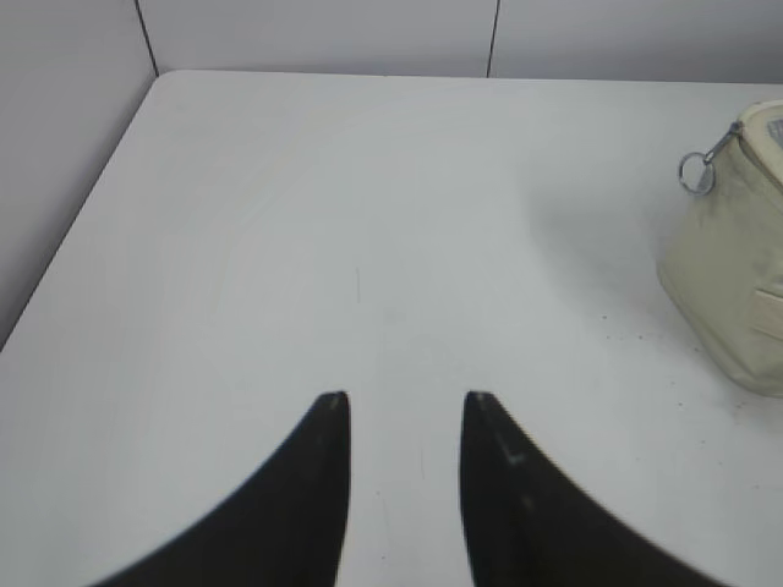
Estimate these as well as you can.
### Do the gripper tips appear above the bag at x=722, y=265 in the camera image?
No

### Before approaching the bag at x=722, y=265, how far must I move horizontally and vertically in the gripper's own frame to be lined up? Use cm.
22.0 centimetres to the right, 7.0 centimetres down

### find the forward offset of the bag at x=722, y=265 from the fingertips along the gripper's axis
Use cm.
28.6 centimetres

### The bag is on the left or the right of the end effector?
Right

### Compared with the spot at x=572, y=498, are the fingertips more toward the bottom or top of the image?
Top

